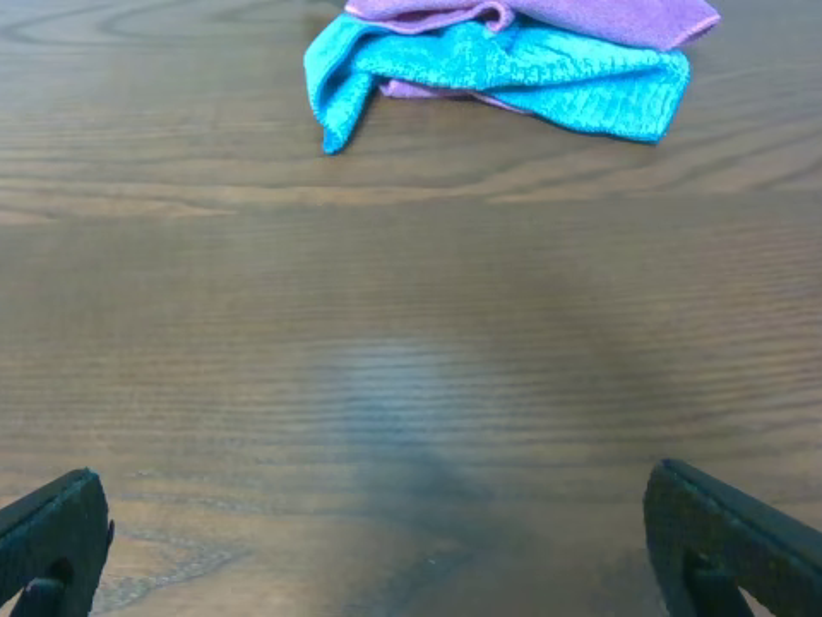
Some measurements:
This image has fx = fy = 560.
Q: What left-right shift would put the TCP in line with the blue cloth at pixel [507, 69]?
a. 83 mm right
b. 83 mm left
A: a
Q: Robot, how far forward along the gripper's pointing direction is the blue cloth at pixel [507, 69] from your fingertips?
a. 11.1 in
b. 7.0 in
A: a
